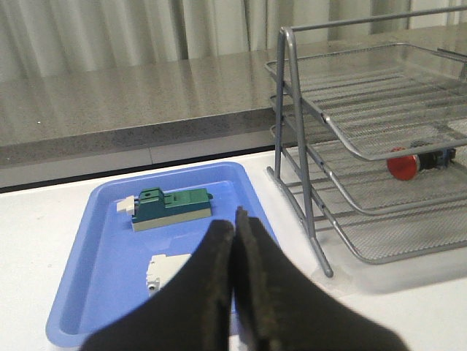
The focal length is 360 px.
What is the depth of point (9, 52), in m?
1.166
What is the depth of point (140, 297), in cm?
43.3
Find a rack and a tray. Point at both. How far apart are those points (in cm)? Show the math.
Rack: pixel (390, 100), depth ≈ 51.4 cm
Tray: pixel (103, 285), depth ≈ 45.6 cm
Gap across the image ≈ 45.8 cm
Depth gap = 51.4 − 45.6 = 5.8 cm
Total distance = √(gap across the image² + depth gap²) = √(45.8² + 5.8²) = 46.2 cm
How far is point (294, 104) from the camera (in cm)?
44.5
